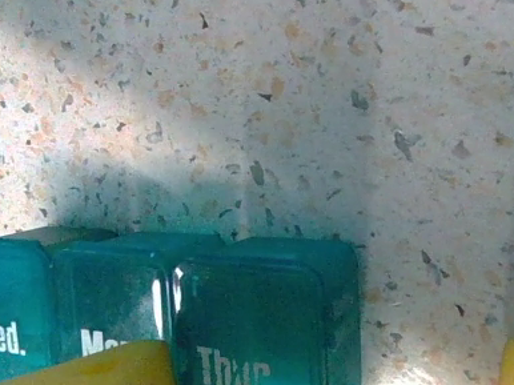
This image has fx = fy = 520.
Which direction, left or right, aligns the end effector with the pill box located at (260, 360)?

left

